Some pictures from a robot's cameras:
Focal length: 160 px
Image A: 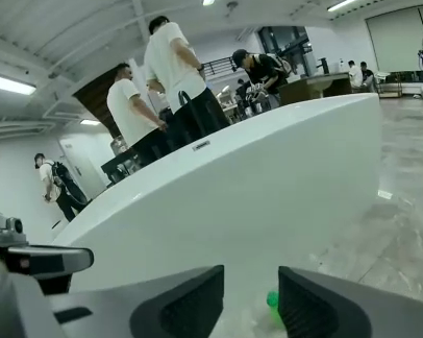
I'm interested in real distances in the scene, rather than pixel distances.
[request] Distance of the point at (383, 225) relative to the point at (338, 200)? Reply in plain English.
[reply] Roughly 33.2 cm.
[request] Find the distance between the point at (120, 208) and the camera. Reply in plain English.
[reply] Looks like 32.5 cm.
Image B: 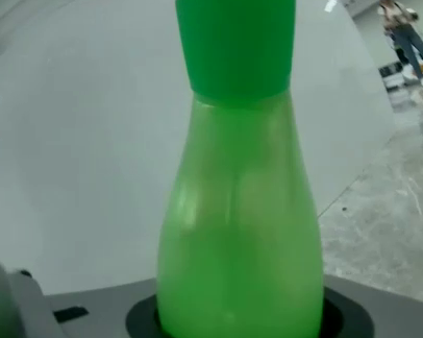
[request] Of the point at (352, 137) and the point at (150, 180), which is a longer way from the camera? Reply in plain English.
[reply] The point at (352, 137) sits farther back.
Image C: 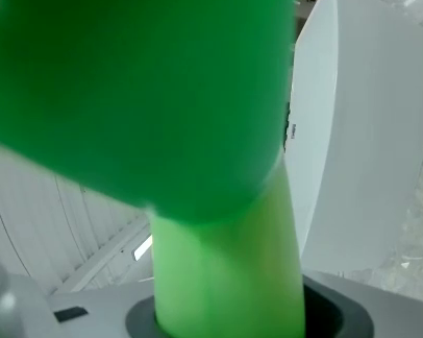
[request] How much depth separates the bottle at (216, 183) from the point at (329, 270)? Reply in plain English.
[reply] By about 50.8 cm.
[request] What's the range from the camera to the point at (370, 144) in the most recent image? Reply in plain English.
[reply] 41.5 cm, roughly.
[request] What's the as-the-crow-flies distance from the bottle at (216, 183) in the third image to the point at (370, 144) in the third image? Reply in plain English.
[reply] Roughly 70.4 cm.
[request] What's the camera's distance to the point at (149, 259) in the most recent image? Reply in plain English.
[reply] Looks like 329.3 cm.
